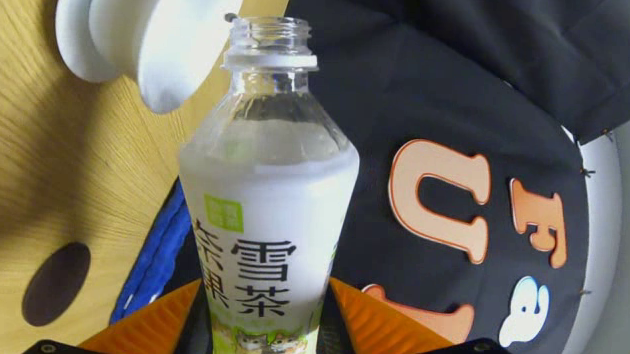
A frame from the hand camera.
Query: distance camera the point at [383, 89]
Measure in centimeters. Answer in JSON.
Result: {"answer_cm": 62.3}
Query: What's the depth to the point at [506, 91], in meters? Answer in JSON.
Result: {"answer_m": 0.634}
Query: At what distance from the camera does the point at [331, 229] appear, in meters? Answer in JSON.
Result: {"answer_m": 0.096}
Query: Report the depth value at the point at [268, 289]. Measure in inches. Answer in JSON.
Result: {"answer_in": 3.8}
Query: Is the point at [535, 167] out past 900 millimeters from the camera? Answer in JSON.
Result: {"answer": false}
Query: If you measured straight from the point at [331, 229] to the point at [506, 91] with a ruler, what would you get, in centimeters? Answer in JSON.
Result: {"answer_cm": 74.0}
